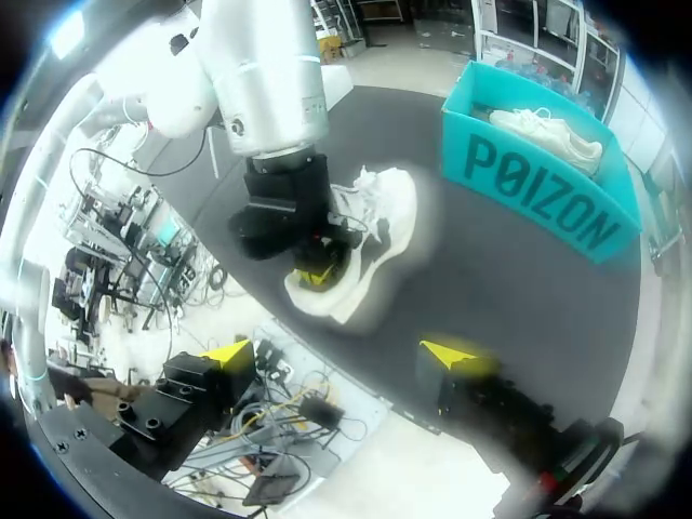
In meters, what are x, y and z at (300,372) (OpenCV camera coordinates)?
(-0.184, 0.524, 0.986)

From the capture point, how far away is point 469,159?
1.016ft

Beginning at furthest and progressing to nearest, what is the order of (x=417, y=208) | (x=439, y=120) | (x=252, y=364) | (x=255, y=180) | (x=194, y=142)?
1. (x=194, y=142)
2. (x=439, y=120)
3. (x=417, y=208)
4. (x=255, y=180)
5. (x=252, y=364)

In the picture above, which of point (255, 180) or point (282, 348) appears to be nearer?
point (255, 180)

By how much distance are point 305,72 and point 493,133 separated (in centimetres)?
26.9

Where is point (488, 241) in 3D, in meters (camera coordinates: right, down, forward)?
(0.254, -0.035, 0.328)

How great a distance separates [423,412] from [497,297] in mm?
212

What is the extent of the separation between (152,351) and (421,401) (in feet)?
7.887

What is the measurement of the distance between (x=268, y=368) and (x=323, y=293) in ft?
2.968

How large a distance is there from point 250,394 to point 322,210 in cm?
107.2

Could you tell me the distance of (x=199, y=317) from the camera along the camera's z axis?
1452 mm

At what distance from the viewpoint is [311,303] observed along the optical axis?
302mm

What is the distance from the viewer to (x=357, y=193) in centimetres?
32.6

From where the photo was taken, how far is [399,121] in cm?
48.3

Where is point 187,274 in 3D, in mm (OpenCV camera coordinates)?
(-1253, 100, 1597)

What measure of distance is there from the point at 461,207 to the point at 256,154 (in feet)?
1.150

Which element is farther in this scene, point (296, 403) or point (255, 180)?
point (296, 403)

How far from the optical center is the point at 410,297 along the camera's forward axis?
34.2cm

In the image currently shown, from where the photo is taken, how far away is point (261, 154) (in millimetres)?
169

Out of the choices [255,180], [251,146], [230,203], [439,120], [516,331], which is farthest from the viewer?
[230,203]

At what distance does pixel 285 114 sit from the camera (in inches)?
5.70

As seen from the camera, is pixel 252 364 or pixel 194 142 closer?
pixel 252 364

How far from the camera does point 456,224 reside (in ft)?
1.169
